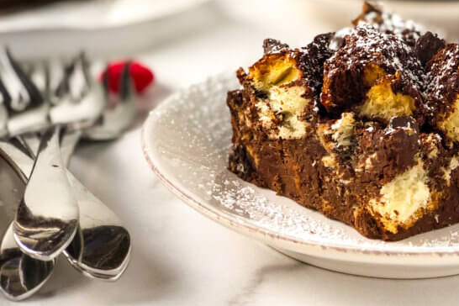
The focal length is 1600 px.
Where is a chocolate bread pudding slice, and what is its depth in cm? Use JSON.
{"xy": [387, 128], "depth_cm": 52.6}
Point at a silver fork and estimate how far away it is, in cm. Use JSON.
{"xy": [50, 169], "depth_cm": 55.3}
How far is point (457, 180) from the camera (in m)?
0.539
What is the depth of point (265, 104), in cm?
55.3
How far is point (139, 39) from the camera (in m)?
0.740
